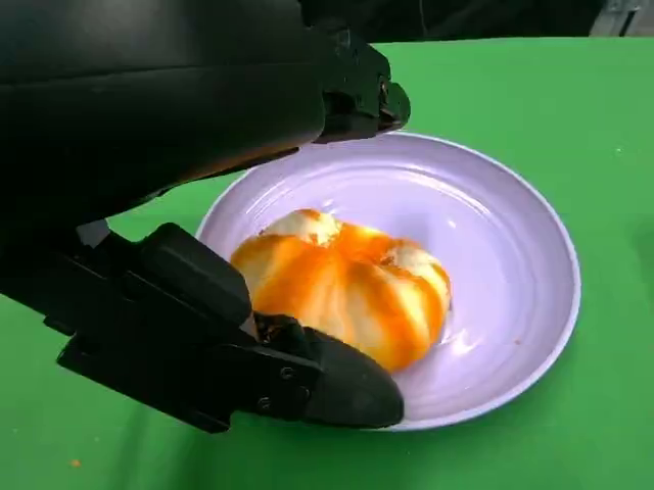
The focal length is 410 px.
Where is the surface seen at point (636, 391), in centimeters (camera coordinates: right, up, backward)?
(13.8, -6.6, -18.1)

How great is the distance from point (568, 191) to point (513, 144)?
0.065 m

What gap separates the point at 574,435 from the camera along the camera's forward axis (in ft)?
0.553

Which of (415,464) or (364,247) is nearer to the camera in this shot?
(415,464)

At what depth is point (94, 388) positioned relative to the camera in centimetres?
19.3

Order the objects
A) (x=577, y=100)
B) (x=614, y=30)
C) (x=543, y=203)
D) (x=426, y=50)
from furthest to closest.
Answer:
1. (x=614, y=30)
2. (x=426, y=50)
3. (x=577, y=100)
4. (x=543, y=203)

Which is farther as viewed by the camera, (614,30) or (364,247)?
(614,30)

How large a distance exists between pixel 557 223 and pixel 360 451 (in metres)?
0.158

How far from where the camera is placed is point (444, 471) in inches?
6.37

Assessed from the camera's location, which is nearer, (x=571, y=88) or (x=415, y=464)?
(x=415, y=464)

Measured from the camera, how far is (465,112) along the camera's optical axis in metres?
0.360

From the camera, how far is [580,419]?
17.3cm

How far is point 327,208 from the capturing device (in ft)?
0.886

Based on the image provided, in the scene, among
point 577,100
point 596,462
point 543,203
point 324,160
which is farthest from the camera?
point 577,100

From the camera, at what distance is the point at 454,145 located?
0.899ft

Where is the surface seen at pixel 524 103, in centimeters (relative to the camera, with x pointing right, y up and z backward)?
(17.6, 13.2, -36.6)

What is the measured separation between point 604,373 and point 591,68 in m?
0.358

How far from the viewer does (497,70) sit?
0.417 metres

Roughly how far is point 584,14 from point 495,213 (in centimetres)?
86.8

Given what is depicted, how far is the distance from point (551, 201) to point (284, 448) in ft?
0.749

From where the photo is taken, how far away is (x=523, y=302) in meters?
0.209

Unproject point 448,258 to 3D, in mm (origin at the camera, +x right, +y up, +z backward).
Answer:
(67, -7, -235)

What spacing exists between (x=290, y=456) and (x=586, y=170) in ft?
0.913
